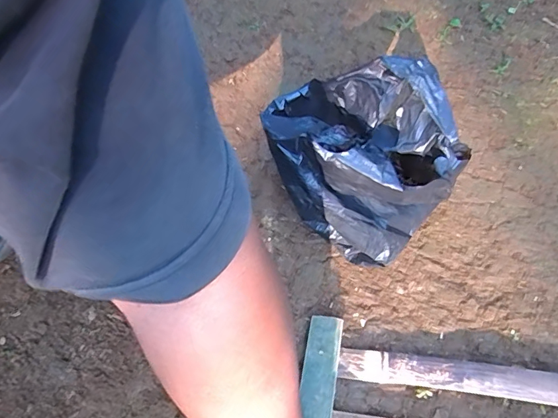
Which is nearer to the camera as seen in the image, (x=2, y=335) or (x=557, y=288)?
(x=557, y=288)

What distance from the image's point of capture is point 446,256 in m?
0.49

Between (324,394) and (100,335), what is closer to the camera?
(324,394)

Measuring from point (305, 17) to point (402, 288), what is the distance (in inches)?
19.90

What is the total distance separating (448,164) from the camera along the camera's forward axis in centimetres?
38.7

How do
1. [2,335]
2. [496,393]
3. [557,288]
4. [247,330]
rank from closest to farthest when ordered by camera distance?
[247,330], [496,393], [557,288], [2,335]

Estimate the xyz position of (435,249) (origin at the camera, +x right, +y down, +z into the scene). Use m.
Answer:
(0.181, 0.047, 0.493)

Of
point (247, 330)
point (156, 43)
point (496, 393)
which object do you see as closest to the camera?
point (156, 43)

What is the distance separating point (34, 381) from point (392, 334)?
0.35 metres

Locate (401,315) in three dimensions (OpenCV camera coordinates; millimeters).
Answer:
(131, 112, 461)

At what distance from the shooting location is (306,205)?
0.45 m

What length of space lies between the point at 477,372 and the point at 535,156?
298mm

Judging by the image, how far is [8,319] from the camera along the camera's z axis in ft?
1.69

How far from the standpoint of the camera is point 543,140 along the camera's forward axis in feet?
1.80

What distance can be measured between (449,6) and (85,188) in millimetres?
741

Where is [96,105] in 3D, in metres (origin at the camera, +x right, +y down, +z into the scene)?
(-0.060, -0.035, 0.158)

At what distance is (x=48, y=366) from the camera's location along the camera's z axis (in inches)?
18.93

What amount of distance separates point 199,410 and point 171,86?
18.7 centimetres

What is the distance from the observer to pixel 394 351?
436mm

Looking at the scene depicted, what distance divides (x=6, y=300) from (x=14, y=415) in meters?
0.13

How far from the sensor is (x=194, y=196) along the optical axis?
0.631ft

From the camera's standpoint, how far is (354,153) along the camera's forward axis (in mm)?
376

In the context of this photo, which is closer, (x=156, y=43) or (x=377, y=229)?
(x=156, y=43)
